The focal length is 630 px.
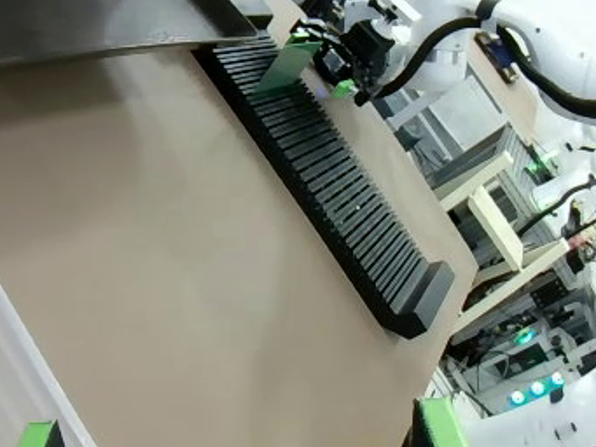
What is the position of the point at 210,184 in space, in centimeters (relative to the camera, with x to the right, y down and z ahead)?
(-8.8, -4.0, 63.6)

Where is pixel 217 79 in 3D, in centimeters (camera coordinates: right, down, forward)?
(-9.5, -17.5, 75.0)

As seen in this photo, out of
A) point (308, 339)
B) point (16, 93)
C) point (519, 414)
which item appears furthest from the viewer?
point (519, 414)

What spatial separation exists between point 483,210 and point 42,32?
1.953 metres

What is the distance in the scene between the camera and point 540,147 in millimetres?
3175

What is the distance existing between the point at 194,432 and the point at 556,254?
1982 mm

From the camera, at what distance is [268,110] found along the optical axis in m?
0.768

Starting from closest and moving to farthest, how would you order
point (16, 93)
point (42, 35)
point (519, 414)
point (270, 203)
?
point (42, 35), point (16, 93), point (270, 203), point (519, 414)

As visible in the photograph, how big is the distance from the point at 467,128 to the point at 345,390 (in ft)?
10.959

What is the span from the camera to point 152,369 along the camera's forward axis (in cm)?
45.7

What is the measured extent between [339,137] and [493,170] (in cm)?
151.1

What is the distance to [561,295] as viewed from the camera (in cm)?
276.2

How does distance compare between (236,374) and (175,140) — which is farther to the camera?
(175,140)

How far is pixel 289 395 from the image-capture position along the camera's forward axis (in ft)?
1.837

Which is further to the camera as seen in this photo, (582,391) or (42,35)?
(582,391)

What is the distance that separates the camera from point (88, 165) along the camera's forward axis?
0.517m

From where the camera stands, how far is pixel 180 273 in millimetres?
535

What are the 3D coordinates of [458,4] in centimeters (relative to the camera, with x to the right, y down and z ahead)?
(24.6, -32.6, 89.3)

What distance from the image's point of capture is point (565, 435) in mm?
875

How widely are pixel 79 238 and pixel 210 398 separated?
164 millimetres

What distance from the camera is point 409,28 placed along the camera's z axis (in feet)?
3.043

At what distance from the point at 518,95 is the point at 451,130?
0.904 meters

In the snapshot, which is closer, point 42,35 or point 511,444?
point 42,35
